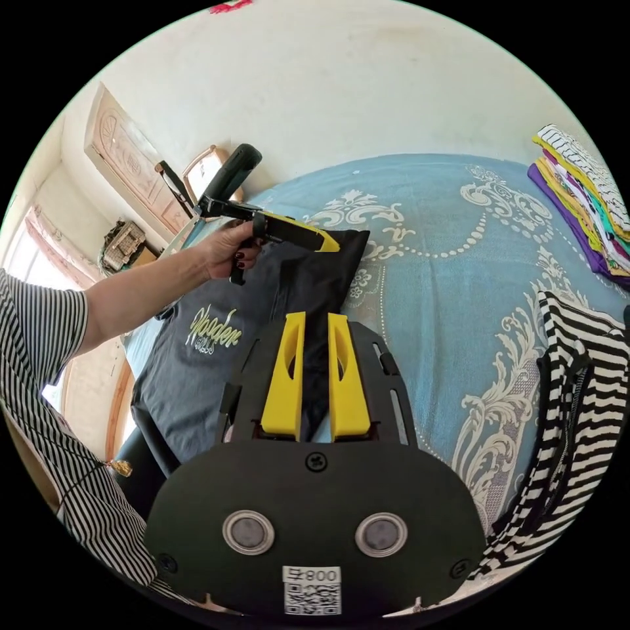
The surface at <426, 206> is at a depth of 12 in.
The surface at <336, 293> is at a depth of 10 in.
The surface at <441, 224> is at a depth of 10 in.
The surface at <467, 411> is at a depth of 5 in.
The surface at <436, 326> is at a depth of 8 in.
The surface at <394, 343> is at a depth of 8 in.
